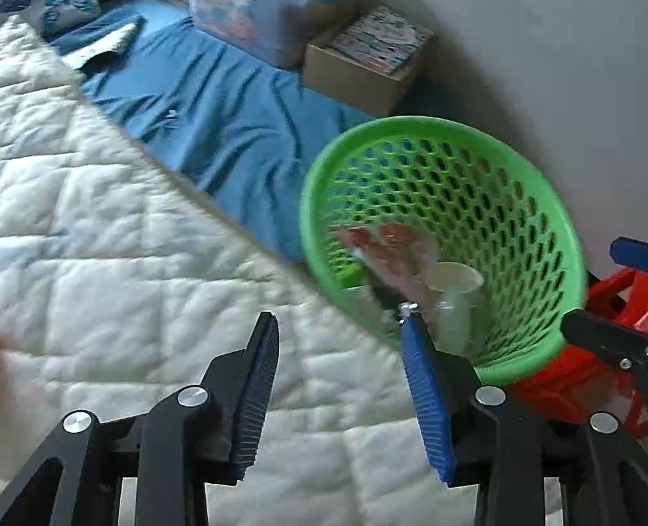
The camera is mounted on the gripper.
Query: does the blue mattress at pixel (222,116) sit closer to the lens than the pink-and-white wrapper at pixel (382,249) does
Return JSON.
Result: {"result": false}
Query: Looking at this photo, is the green perforated basket at pixel (530,356) or the cardboard box at pixel (363,70) farther from where the picture was taken? Return JSON.
Result: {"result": "cardboard box"}
Query: The surface at (522,442) further away than the white quilt at pixel (81,238)? Return JSON.
Result: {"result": false}
